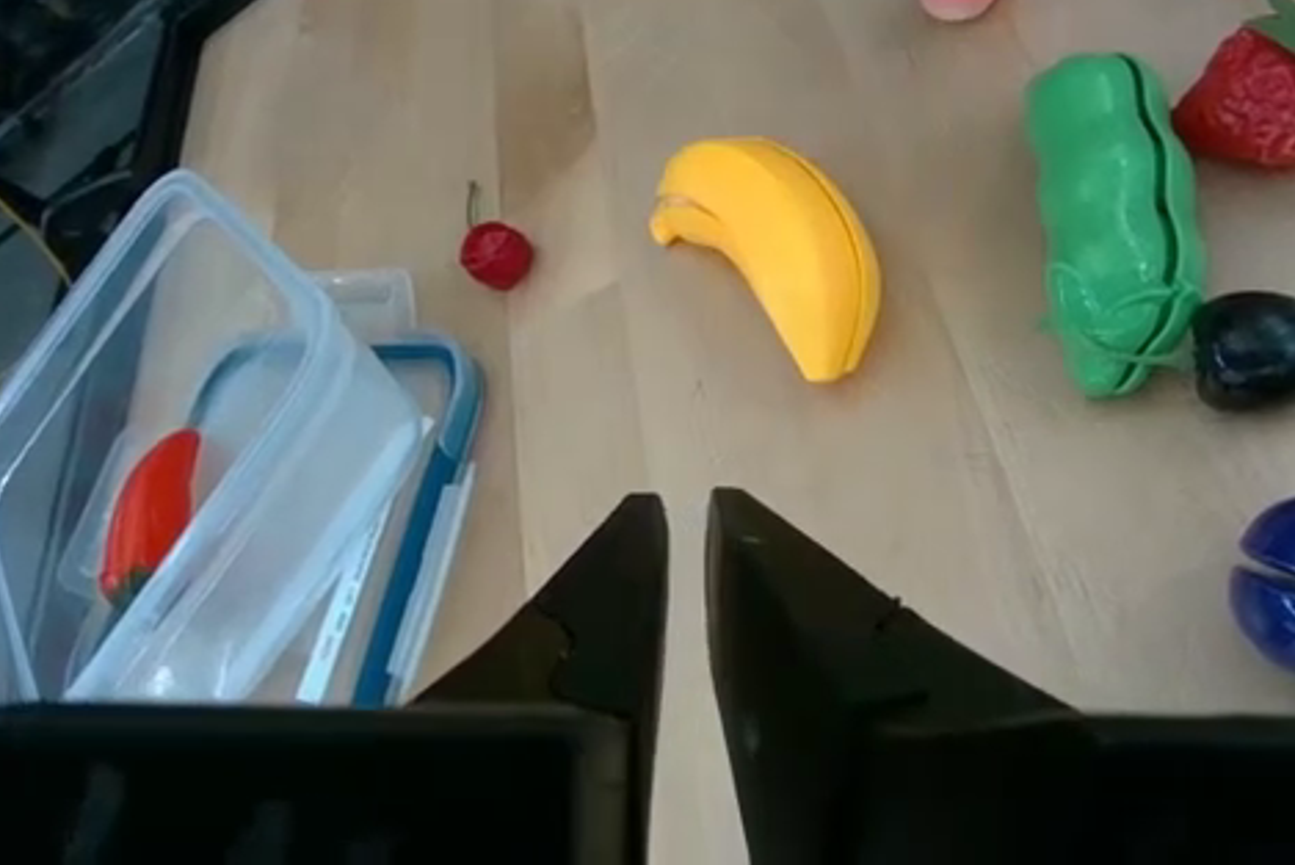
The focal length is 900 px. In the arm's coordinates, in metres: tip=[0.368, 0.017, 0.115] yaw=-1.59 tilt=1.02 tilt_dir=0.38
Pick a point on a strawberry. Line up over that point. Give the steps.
Strawberry: pixel (1290, 92)
Spot straight below the gripper: (950, 709)
Offset right in the picture ≈ 0.100 m
Offset up in the picture ≈ 0.109 m
Picture right, in the arm's axes = (cos(yaw), sin(yaw)) = (cos(-1.59), sin(-1.59)) = (-0.019, -1.000)
Picture up, in the arm's axes = (-sin(yaw), cos(yaw)) = (1.000, -0.019)
Move = offset right × picture right + offset up × picture up = 0.100 × (-0.019, -1.000) + 0.109 × (1.000, -0.019) = (0.107, -0.102) m
Goal = tip + move = (0.368, 0.017) + (0.107, -0.102) = (0.475, -0.085) m
Distance to move = √(0.107² + (-0.102)²) = 0.148 m
Lined up before moving (within 0.02 m)? 0.148 ≥ 0.02, so no
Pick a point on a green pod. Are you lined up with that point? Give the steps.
Green pod: pixel (1111, 158)
Spot straight below the gripper: (950, 709)
Offset right in the picture ≈ 0.065 m
Offset up in the picture ≈ 0.107 m
Picture right, in the arm's axes = (cos(yaw), sin(yaw)) = (cos(-1.59), sin(-1.59)) = (-0.019, -1.000)
Picture up, in the arm's axes = (-sin(yaw), cos(yaw)) = (1.000, -0.019)
Move = offset right × picture right + offset up × picture up = 0.065 × (-0.019, -1.000) + 0.107 × (1.000, -0.019) = (0.106, -0.067) m
Goal = tip + move = (0.368, 0.017) + (0.106, -0.067) = (0.474, -0.050) m
Distance to move = √(0.106² + (-0.067)²) = 0.125 m
Lined up (within 0.02 m)? 0.125 ≥ 0.02, so no
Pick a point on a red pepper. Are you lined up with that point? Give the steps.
Red pepper: pixel (153, 507)
Spot straight below the gripper: (950, 709)
Offset right in the picture ≈ -0.277 m
Offset up in the picture ≈ 0.100 m
Picture right, in the arm's axes = (cos(yaw), sin(yaw)) = (cos(-1.59), sin(-1.59)) = (-0.019, -1.000)
Picture up, in the arm's axes = (-sin(yaw), cos(yaw)) = (1.000, -0.019)
Move = offset right × picture right + offset up × picture up = -0.277 × (-0.019, -1.000) + 0.100 × (1.000, -0.019) = (0.105, 0.275) m
Goal = tip + move = (0.368, 0.017) + (0.105, 0.275) = (0.473, 0.292) m
Distance to move = √(0.105² + 0.275²) = 0.294 m
Lined up (within 0.02 m)? 0.294 ≥ 0.02, so no
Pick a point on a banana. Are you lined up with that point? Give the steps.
Banana: pixel (749, 203)
Spot straight below the gripper: (950, 709)
Offset right in the picture ≈ -0.020 m
Offset up in the picture ≈ 0.131 m
Picture right, in the arm's axes = (cos(yaw), sin(yaw)) = (cos(-1.59), sin(-1.59)) = (-0.019, -1.000)
Picture up, in the arm's axes = (-sin(yaw), cos(yaw)) = (1.000, -0.019)
Move = offset right × picture right + offset up × picture up = -0.020 × (-0.019, -1.000) + 0.131 × (1.000, -0.019) = (0.131, 0.018) m
Goal = tip + move = (0.368, 0.017) + (0.131, 0.018) = (0.499, 0.035) m
Distance to move = √(0.131² + 0.018²) = 0.132 m
Lined up (within 0.02 m)? 0.132 ≥ 0.02, so no
